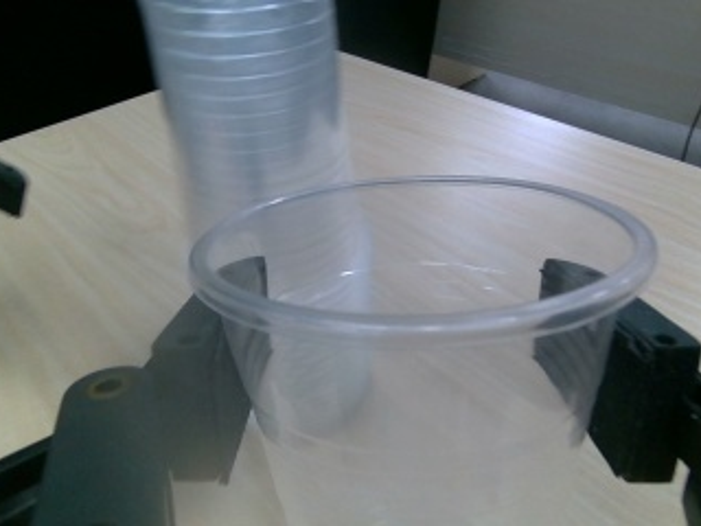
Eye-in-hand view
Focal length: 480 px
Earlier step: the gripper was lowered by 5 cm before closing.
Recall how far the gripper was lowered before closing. 5 cm
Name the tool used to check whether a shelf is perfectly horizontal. a spirit level
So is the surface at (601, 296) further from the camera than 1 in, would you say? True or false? True
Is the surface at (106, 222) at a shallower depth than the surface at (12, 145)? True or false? True
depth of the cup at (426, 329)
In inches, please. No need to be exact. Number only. 2
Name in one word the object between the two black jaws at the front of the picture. cup
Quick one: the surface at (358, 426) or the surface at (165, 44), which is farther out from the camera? surface at (165, 44)
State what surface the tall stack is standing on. a light wooden table
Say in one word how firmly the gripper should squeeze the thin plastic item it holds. gently
